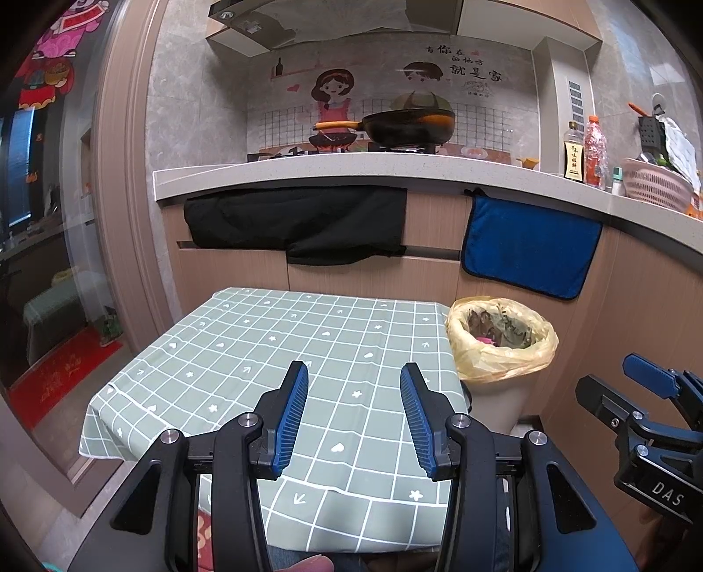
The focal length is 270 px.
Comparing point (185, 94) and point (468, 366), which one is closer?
point (468, 366)

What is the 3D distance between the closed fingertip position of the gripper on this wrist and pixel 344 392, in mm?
265

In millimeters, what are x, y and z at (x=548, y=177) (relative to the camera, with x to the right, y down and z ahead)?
(425, -259, 430)

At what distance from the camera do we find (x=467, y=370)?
43.7 cm

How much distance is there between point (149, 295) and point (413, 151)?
991 mm

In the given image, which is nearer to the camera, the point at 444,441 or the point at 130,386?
the point at 444,441

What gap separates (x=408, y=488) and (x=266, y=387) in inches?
9.79

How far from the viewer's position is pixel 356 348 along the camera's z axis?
475 millimetres

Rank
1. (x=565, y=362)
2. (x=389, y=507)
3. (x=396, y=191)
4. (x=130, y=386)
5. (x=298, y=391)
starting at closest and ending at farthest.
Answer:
(x=298, y=391) → (x=389, y=507) → (x=130, y=386) → (x=396, y=191) → (x=565, y=362)

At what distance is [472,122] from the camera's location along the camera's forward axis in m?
0.864

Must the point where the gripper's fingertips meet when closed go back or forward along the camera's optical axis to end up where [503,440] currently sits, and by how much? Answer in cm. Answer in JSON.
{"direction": "back", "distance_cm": 6.0}

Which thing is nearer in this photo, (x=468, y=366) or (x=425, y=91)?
(x=468, y=366)

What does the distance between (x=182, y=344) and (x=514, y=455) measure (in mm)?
556

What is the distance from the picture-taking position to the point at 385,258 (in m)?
0.630

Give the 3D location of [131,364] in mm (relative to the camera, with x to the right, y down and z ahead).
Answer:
(-415, 126, 369)

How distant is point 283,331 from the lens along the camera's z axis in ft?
1.720

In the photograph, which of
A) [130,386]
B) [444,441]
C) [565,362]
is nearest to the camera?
[444,441]

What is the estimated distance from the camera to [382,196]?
0.563 meters

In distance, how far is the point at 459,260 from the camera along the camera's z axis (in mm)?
593

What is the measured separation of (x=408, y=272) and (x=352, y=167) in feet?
0.899

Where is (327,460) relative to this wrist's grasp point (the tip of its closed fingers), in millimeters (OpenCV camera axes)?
(-28, 151, 135)

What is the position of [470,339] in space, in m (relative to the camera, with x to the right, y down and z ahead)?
(0.216, 0.078, 0.457)

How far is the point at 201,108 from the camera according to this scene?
0.766 m

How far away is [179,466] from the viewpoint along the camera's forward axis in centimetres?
5.4

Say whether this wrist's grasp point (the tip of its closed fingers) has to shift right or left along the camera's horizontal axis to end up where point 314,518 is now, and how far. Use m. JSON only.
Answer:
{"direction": "left", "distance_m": 0.037}

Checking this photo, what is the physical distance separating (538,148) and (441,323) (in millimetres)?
960

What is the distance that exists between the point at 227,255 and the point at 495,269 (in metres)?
0.726
